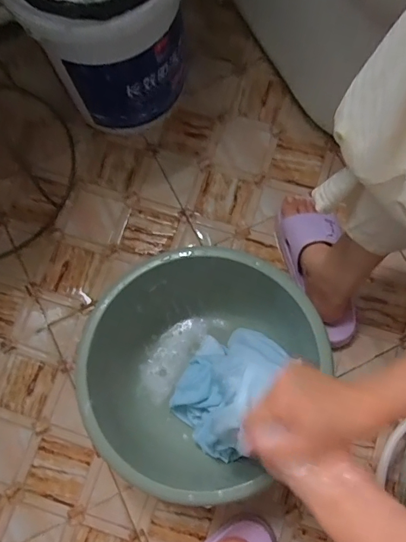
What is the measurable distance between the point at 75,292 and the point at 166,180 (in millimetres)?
261

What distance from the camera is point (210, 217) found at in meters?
0.770

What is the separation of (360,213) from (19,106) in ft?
2.264

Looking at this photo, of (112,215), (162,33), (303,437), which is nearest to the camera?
(303,437)

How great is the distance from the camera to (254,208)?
2.519 feet

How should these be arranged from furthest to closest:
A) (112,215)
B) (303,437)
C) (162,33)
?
(112,215), (162,33), (303,437)

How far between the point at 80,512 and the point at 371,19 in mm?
811

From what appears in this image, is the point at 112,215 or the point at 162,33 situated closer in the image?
the point at 162,33

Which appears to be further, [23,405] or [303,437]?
[23,405]

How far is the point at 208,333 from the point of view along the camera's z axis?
2.259ft

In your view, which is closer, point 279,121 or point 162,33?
point 162,33

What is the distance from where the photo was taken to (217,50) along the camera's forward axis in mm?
865

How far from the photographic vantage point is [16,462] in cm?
62.4

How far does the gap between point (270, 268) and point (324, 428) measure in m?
0.296

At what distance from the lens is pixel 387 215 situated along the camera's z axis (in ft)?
1.455

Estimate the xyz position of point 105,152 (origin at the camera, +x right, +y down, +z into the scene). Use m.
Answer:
(-0.177, -0.206, 0.810)

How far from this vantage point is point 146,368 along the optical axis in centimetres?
66.6

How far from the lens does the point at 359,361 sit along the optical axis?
0.663 meters

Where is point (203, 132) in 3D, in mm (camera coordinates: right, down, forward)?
(3, -243, 811)

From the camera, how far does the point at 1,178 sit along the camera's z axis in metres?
0.811

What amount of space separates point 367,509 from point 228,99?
728 millimetres

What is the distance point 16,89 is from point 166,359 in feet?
1.955

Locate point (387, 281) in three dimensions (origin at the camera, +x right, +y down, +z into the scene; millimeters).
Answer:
(309, 24, 685)
